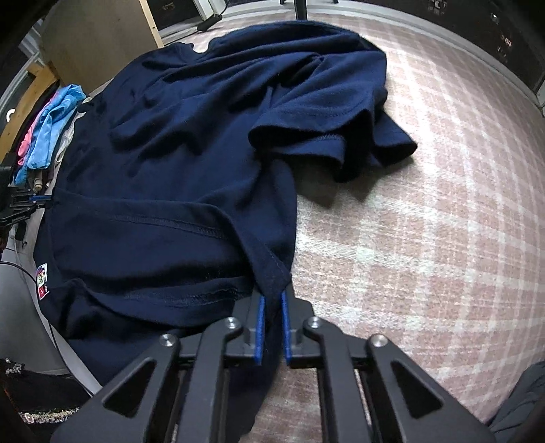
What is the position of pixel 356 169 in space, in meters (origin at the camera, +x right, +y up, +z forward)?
(0.051, 0.036, 0.117)

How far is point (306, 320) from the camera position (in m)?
0.075

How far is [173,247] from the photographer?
12.1 centimetres

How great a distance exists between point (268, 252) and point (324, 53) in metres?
0.180

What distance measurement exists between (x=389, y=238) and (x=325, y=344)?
0.267ft

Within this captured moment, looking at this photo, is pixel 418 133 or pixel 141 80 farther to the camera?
pixel 141 80

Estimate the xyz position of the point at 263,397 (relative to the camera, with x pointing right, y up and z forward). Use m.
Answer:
(-0.005, -0.107, 0.100)

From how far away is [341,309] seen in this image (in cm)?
10.9

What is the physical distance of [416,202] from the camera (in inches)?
4.47

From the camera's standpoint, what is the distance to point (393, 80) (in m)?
0.142

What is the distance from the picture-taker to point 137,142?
16.5 cm

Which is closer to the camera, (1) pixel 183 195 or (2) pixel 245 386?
(2) pixel 245 386

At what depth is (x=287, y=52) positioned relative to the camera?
0.470 feet

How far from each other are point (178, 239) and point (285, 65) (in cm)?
15.8

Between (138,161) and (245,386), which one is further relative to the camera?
(138,161)

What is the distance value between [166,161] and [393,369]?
0.626 feet

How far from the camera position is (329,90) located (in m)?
0.108
